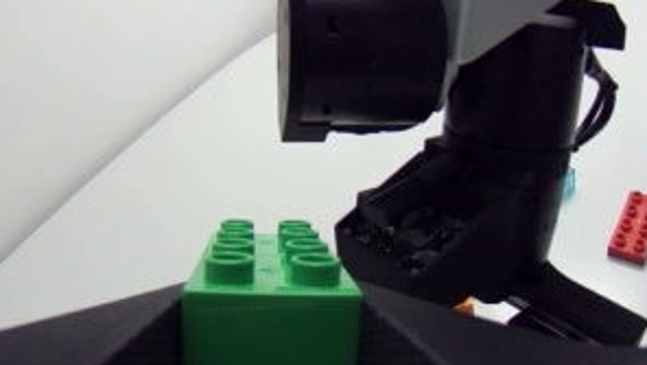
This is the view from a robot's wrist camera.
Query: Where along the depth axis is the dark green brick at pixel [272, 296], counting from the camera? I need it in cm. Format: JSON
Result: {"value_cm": 8.7}
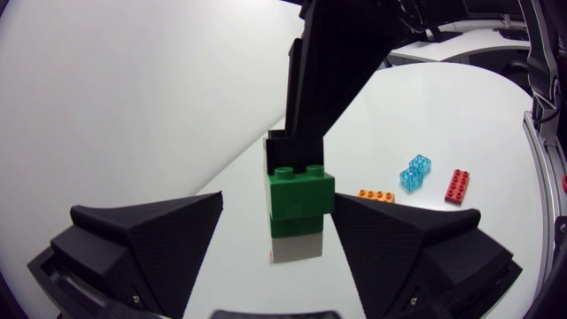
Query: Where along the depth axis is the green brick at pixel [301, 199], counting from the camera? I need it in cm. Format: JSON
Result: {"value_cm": 9.2}
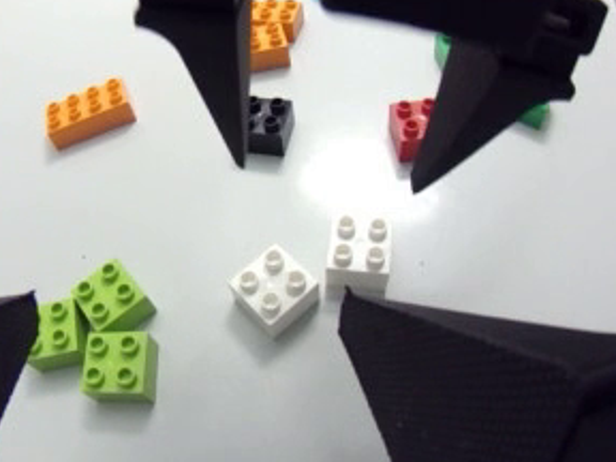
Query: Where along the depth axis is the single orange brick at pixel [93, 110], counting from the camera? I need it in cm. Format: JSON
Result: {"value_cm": 30.2}
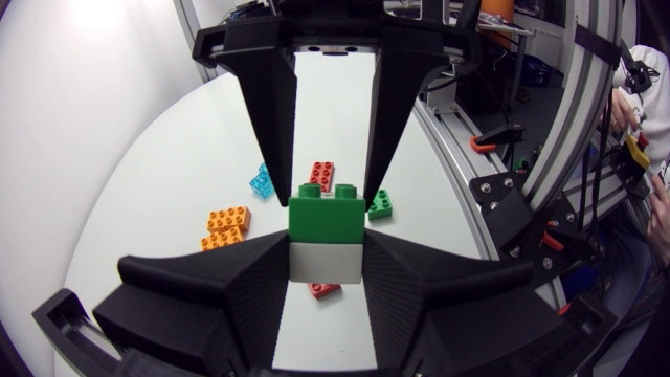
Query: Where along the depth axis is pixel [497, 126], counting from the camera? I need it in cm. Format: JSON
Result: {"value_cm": 143.9}
